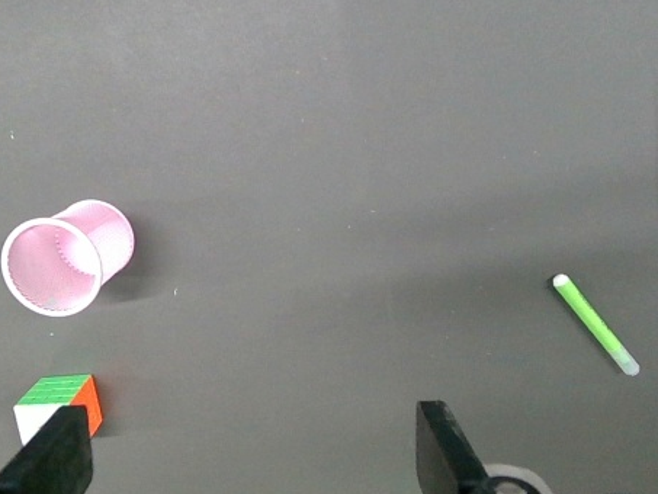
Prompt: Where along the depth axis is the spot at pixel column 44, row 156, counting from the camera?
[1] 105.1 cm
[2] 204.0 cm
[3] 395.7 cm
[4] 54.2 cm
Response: 4

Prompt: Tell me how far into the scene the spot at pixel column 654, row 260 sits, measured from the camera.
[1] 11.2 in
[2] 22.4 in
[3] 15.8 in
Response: 2

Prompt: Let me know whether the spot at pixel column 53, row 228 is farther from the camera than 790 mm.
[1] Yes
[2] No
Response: 2

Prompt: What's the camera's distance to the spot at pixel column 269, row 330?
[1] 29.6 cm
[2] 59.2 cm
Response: 2

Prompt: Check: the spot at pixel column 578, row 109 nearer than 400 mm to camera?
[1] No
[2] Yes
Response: 1

